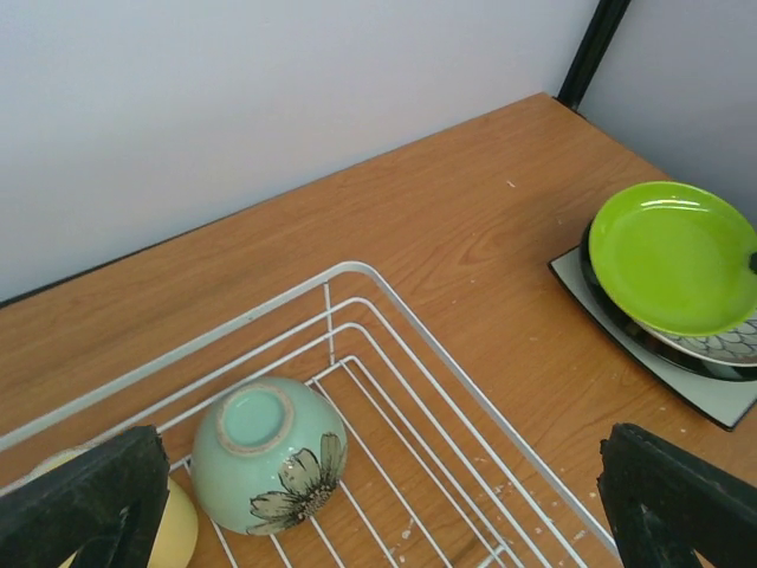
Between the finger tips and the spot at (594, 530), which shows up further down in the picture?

The spot at (594, 530)

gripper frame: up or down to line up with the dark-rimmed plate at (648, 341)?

Down

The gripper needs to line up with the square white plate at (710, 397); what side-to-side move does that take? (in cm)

29.6 centimetres to the right

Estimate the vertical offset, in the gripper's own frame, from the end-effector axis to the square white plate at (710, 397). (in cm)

19.0 centimetres down

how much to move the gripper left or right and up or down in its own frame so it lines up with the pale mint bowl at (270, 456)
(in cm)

7.3 centimetres to the left, then 16.1 centimetres down

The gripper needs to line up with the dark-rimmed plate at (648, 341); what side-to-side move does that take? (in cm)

24.9 centimetres to the right

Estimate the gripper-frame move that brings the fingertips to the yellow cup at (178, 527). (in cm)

12.8 centimetres to the left, then 19.0 centimetres down, then 12.7 centimetres forward

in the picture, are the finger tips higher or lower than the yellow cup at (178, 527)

Higher

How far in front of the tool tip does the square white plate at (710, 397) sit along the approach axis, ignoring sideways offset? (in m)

0.262 metres

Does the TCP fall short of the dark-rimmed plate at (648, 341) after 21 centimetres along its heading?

Yes

